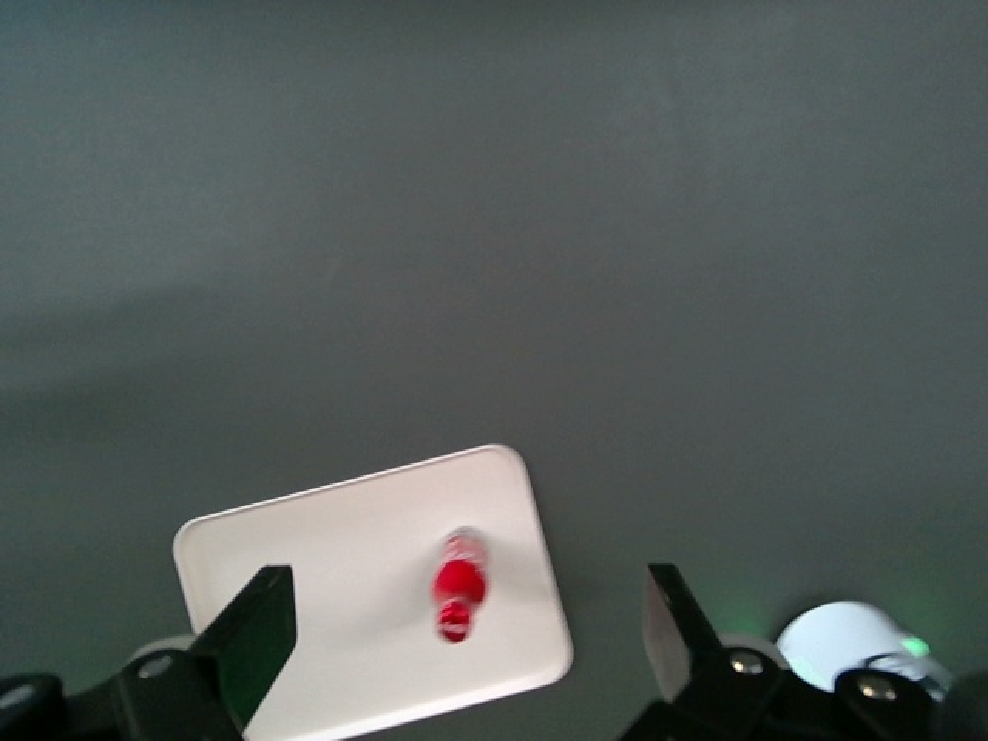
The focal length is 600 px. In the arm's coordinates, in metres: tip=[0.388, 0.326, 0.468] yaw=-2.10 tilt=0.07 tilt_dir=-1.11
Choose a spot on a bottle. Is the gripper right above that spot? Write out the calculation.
Bottle: at (457, 587)
Spot straight below the gripper: (477, 391)
Gap right in the picture ≈ -0.020 m
Gap up in the picture ≈ -0.146 m
Picture right, in the arm's axes = (cos(yaw), sin(yaw)) = (cos(-2.10), sin(-2.10)) = (-0.505, -0.863)
Picture up, in the arm's axes = (-sin(yaw), cos(yaw)) = (0.863, -0.505)
Move = gap right × picture right + gap up × picture up = -0.020 × (-0.505, -0.863) + (-0.146) × (0.863, -0.505) = (-0.116, 0.091) m
Goal = tip + move = (0.388, 0.326) + (-0.116, 0.091) = (0.272, 0.417) m
Length of the move = √((-0.116)² + 0.091²) = 0.147 m
Lined up (within 0.02 m)? 0.147 ≥ 0.02, so no
